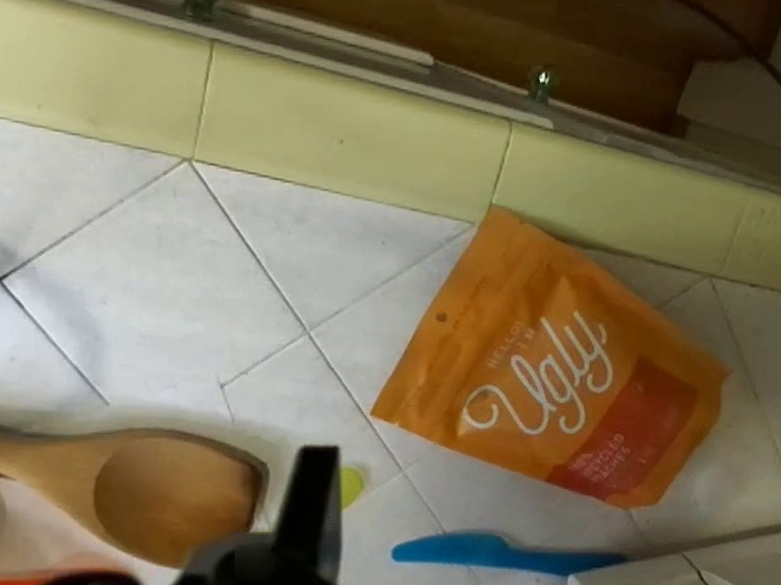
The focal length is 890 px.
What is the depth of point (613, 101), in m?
1.41
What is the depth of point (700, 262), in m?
0.52
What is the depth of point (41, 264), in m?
0.43
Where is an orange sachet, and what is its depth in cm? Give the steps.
Location: (550, 381)
Endpoints: (430, 307), (690, 454)
Span in the image = √((690 − 430)² + (454 − 307)²) = 299 px
True span ≈ 17.6 cm
Depth = focal length × true span ÷ span in the image = 890 × 17.6 ÷ 299 = 52.4 cm
